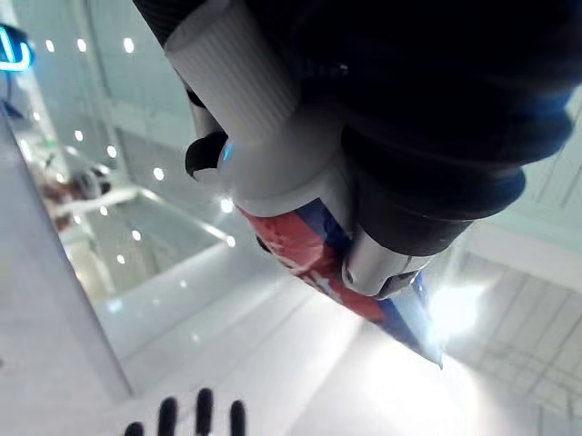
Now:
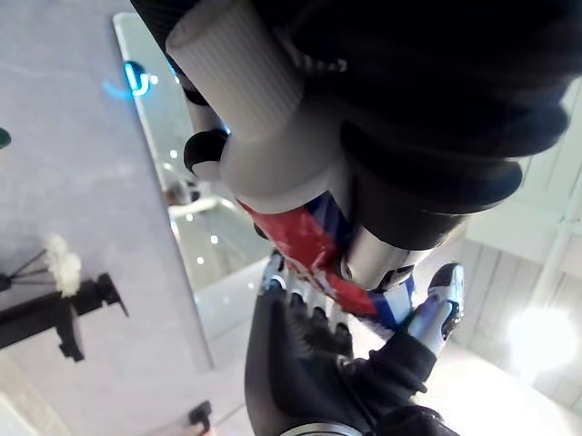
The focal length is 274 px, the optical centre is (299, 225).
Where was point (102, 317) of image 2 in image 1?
out of view
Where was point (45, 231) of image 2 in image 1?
out of view
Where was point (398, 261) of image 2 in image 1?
on the gripper
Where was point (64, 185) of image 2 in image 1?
out of view
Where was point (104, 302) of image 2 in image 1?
out of view
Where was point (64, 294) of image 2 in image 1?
out of view
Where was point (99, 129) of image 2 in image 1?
out of view
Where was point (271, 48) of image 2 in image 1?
on the gripper
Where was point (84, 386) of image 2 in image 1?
out of view
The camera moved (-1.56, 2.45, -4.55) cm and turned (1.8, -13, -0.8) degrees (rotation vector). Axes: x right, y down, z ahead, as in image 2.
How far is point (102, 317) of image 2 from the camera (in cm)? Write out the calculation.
Match in image 1: out of view, so can't triangulate
Estimated depth ~ 51.5 cm
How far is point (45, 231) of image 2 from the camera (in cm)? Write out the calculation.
Match in image 1: out of view, so can't triangulate
Estimated depth ~ 41.3 cm
